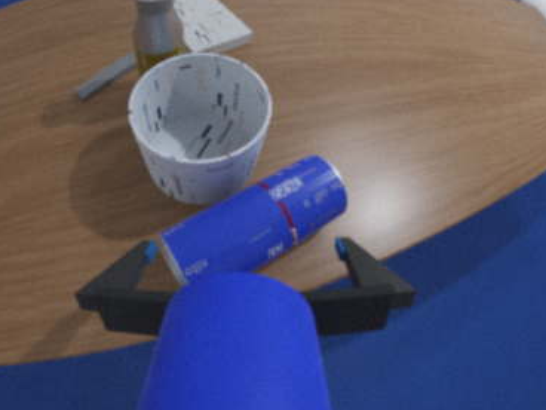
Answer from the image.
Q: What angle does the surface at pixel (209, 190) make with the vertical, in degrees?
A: 2
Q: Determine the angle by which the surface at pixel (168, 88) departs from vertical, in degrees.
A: 2
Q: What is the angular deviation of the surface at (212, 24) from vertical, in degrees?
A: 90
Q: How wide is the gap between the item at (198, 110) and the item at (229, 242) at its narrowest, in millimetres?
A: 10
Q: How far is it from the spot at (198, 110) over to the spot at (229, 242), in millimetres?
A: 150
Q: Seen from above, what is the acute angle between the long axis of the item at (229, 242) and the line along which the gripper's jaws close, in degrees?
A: 32
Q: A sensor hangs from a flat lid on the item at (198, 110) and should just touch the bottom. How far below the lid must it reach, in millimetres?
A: 69
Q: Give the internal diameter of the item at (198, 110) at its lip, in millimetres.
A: 96
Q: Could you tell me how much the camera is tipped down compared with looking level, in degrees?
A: 65
